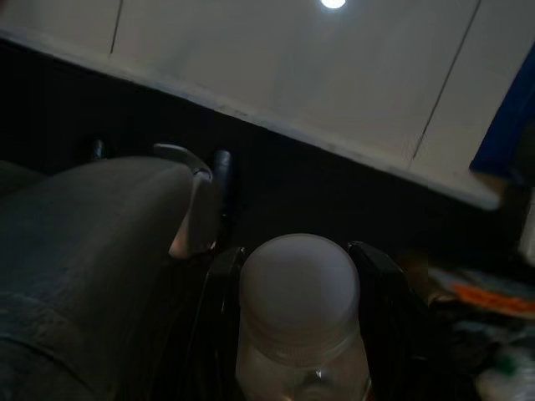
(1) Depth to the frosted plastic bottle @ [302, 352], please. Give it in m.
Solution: 0.086 meters
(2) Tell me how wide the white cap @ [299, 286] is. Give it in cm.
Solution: 3.1 centimeters
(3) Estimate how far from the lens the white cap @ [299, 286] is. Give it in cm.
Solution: 9.0 centimeters
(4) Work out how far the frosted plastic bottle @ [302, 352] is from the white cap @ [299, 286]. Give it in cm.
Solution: 1.7 centimeters
